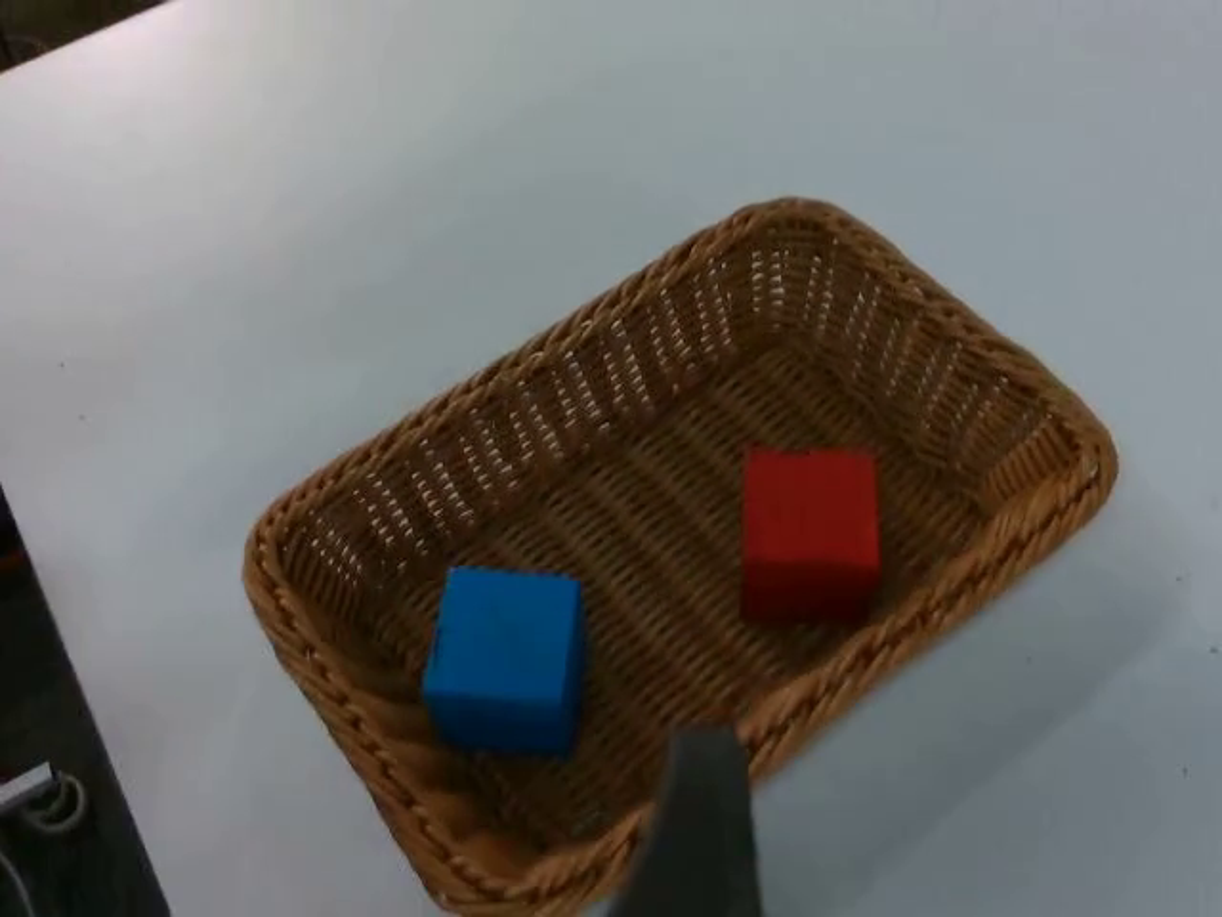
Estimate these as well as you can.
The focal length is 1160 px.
Before the grasp: does the red cube fit within a 11 centimeters grip aperture?

Yes

So how far away from us is the red cube in this picture, in centimetres?

42.7

